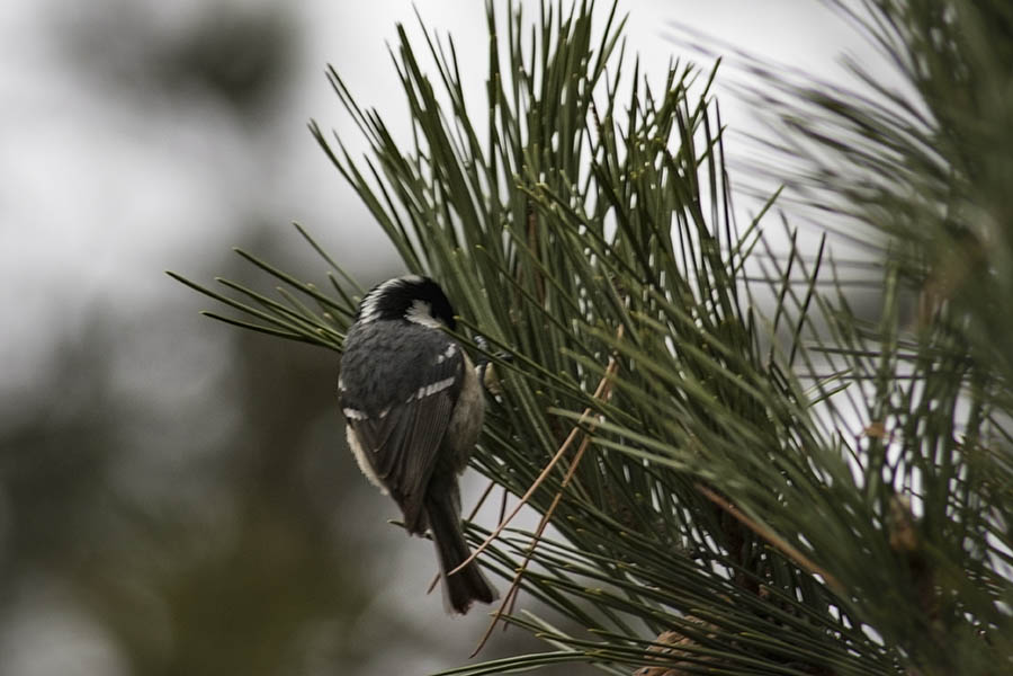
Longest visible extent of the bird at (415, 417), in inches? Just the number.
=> 4.0
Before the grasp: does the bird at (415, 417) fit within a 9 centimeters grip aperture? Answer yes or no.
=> yes
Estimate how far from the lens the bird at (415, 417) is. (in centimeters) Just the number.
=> 54.8
